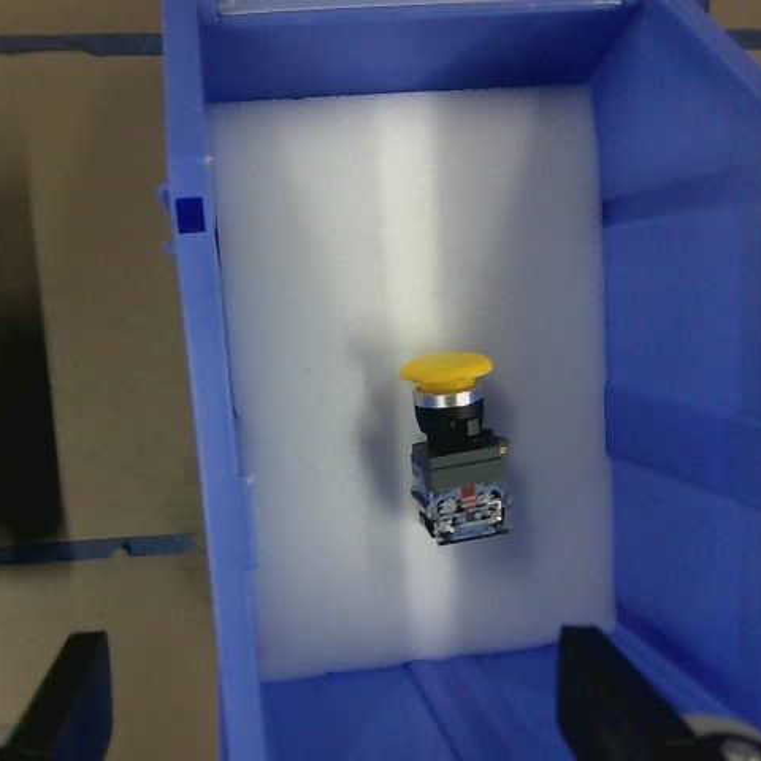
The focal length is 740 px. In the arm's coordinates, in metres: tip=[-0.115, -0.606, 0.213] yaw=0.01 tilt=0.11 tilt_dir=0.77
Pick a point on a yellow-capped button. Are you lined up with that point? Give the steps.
Yellow-capped button: at (439, 373)
Going straight down, the gripper lands at: (272, 494)
Offset right in the picture ≈ 0.069 m
Offset up in the picture ≈ 0.054 m
Picture right, in the arm's axes = (cos(yaw), sin(yaw)) = (cos(0.01), sin(0.01)) = (1.000, 0.010)
Picture up, in the arm's axes = (-sin(yaw), cos(yaw)) = (-0.010, 1.000)
Move = offset right · picture right + offset up · picture up = 0.069 · (1.000, 0.010) + 0.054 · (-0.010, 1.000) = (0.068, 0.055) m
Goal = tip + move = (-0.115, -0.606) + (0.068, 0.055) = (-0.047, -0.551) m
Distance to move = √(0.068² + 0.055²) = 0.087 m
Lined up (within 0.02 m)? 0.087 ≥ 0.02, so no
